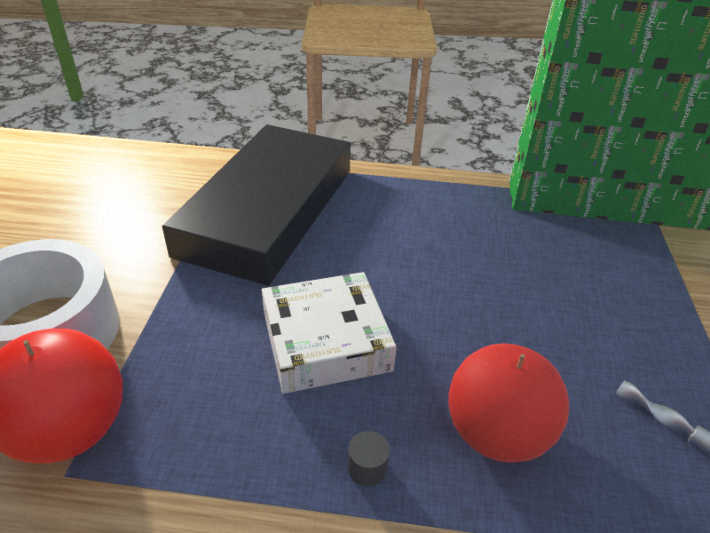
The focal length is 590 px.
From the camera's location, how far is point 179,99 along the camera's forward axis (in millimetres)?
2576

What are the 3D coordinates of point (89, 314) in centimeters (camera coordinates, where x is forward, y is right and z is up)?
(40.1, -18.0, -3.2)

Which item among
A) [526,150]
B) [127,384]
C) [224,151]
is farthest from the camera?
[224,151]

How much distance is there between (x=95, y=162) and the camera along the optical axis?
24.40 inches

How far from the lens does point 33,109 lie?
2.466 meters

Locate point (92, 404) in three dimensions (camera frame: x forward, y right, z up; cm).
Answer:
(33.4, -14.8, -7.8)

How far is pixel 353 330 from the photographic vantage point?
41.3cm

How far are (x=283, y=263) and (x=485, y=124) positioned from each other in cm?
216.5

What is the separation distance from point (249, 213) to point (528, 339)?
0.248 metres

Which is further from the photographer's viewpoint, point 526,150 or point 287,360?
point 526,150

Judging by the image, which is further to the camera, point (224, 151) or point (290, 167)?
point (224, 151)

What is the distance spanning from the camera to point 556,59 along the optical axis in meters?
0.478

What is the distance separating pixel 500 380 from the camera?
0.338 metres

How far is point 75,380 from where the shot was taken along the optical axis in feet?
1.080

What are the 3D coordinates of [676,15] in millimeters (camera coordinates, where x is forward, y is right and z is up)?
(445, 242, 189)

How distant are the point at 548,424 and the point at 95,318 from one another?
303 mm

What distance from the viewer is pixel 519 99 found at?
105.99 inches

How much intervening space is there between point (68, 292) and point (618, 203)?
488 mm

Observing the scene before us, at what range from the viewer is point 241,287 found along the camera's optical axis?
0.483 metres

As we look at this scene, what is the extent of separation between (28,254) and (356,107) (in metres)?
2.263

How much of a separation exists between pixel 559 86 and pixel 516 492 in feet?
1.065

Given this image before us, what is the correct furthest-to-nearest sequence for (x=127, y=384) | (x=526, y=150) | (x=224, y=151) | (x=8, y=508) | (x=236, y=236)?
(x=224, y=151), (x=526, y=150), (x=236, y=236), (x=127, y=384), (x=8, y=508)

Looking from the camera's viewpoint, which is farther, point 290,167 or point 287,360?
point 290,167
